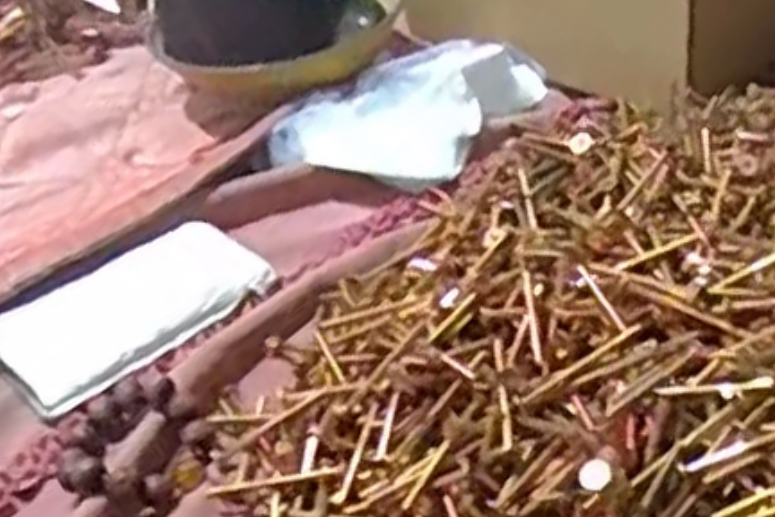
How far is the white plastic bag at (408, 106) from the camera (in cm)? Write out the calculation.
Endpoints: (268, 162), (542, 72)
True size ≈ 21.2 cm
Size in pixels = sqrt((542 - 268)^2 + (162 - 72)^2) = 288 px
Focal length ≈ 1160 px
Distance from the camera = focal length * true size / size in pixels = 1160 * 21.2 / 288 = 85.4 cm
